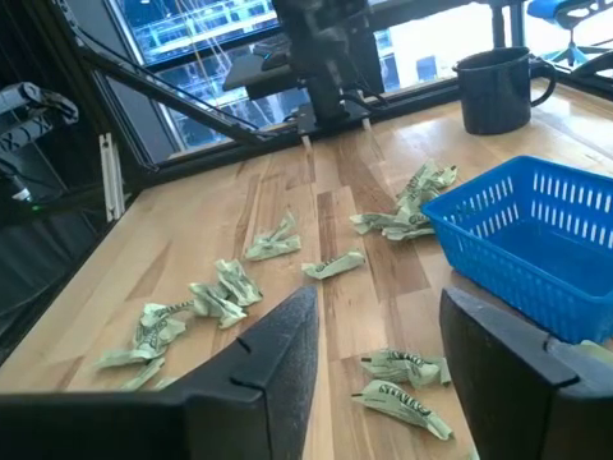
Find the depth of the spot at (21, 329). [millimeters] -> About 449 millimeters from the camera.
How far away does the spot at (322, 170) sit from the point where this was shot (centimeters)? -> Close to 58 centimeters.
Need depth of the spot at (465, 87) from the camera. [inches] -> Looks like 20 inches.
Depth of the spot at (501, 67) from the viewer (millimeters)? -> Approximately 474 millimeters.
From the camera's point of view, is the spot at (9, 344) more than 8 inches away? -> yes
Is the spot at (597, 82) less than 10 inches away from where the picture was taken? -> no
